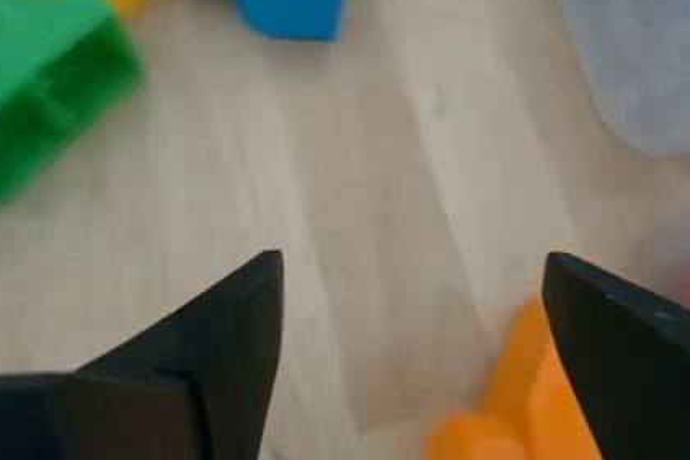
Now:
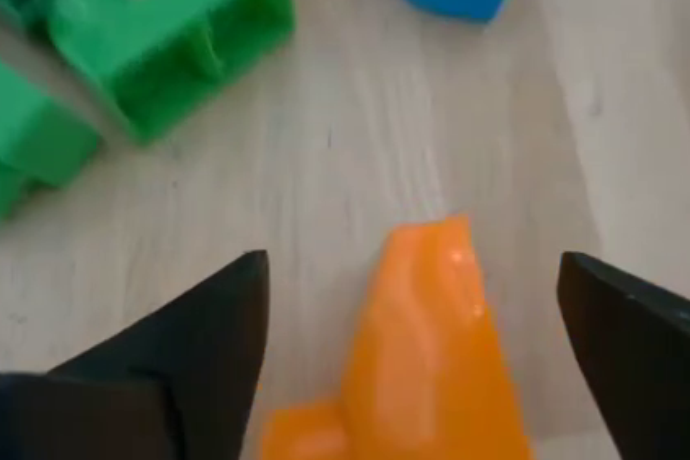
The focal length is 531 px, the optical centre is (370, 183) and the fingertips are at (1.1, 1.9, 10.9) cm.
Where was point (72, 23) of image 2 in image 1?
out of view
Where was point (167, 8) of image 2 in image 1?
out of view
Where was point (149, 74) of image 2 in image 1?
out of view
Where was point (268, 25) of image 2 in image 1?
[116, 69]
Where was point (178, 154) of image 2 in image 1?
[38, 207]
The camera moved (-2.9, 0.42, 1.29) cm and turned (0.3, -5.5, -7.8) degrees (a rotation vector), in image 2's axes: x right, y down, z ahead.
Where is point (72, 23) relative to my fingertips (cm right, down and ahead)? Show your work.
Same point in image 1: out of view, so can't triangulate
Depth ≈ 13.4 cm
Right of the camera = (x − centre x) × depth ÷ focal length = (72 − 370) × 13.4 ÷ 531 = -7.5 cm
Down from the camera = (y − centre y) × depth ÷ focal length = (23 − 183) × 13.4 ÷ 531 = -4.0 cm
Offset = (right, down, depth) − fingertips = (-7.5, -4.0, 13.4) − (1.1, 1.9, 10.9) = (-8.6, -5.9, 2.5) cm
Would closing now pinch that exact spot? no
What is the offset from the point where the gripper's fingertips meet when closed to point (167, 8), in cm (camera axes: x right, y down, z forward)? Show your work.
Same point in image 1: out of view, so can't triangulate
Depth ≈ 13.7 cm
Right of the camera = (x − centre x) × depth ÷ focal length = (167 − 370) × 13.7 ÷ 531 = -5.2 cm
Down from the camera = (y − centre y) × depth ÷ focal length = (8 − 183) × 13.7 ÷ 531 = -4.5 cm
Offset = (right, down, depth) − fingertips = (-5.2, -4.5, 13.7) − (1.1, 1.9, 10.9) = (-6.3, -6.4, 2.8) cm
Would closing now pinch that exact spot? no
